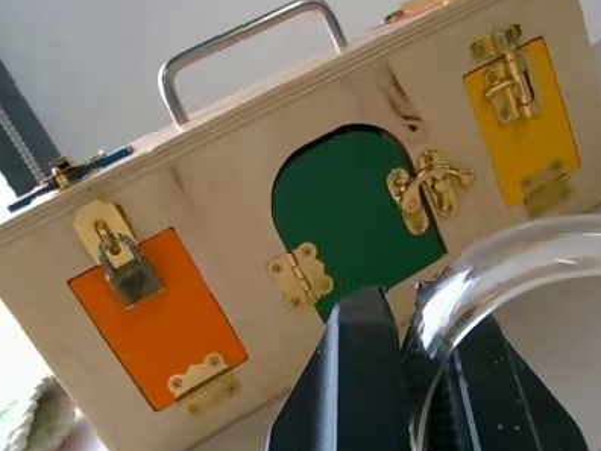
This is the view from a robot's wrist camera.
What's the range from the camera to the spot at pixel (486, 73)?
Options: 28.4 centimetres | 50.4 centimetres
28.4 centimetres
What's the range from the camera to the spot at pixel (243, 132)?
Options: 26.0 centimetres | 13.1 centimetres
26.0 centimetres
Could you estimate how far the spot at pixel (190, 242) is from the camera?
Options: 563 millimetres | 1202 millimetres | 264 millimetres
264 millimetres
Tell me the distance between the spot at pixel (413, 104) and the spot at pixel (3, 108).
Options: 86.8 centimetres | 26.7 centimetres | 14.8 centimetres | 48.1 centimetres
48.1 centimetres
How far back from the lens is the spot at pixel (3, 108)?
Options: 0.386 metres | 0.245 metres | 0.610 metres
0.610 metres
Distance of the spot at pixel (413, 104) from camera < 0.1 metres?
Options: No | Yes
No
